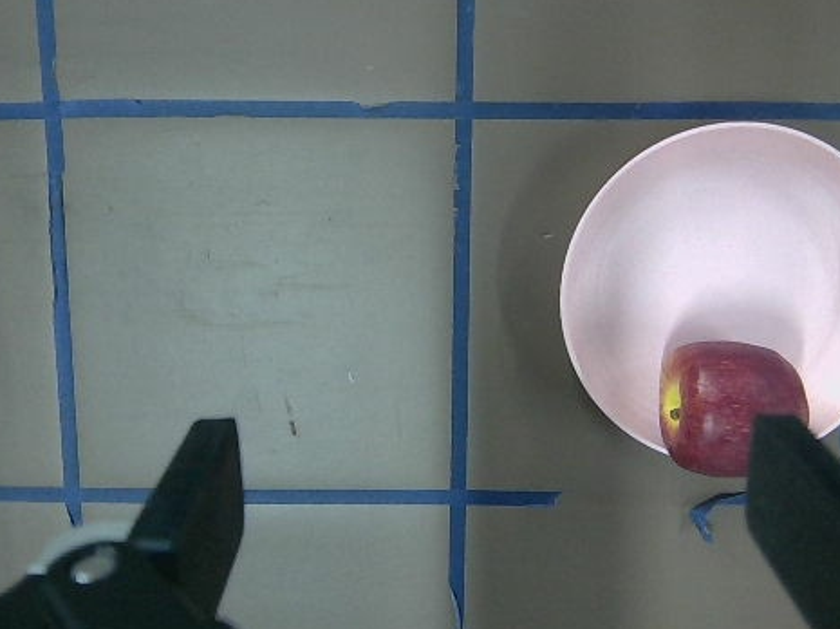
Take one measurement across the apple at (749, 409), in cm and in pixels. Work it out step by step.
True span ~ 7.6 cm
Endpoints: (660, 409), (808, 409)
Span in the image = 808 - 660 = 148 px
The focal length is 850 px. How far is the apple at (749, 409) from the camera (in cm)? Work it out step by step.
Depth = focal length * true span / span in the image = 850 * 7.6 / 148 = 43.6 cm
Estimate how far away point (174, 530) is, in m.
0.110
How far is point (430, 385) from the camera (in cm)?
51.3
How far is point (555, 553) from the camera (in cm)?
52.9
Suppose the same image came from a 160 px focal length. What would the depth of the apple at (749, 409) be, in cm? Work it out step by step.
Depth = focal length * true span / span in the image = 160 * 7.6 / 148 = 8.2 cm
